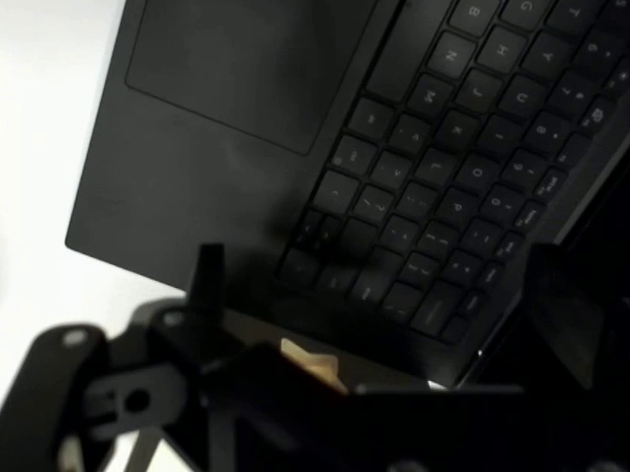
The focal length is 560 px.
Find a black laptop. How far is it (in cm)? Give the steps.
Pixel: (387, 84)
Edge pixels: (118, 35), (617, 162)
Span in the image = sqrt((617 - 118)**2 + (162 - 35)**2) = 515 px
Real span ~ 22.0 cm
Distance from the camera = focal length * real span / span in the image = 560 * 22.0 / 515 = 23.9 cm
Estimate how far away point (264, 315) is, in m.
0.290
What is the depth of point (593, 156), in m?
0.239
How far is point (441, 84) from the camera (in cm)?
23.2
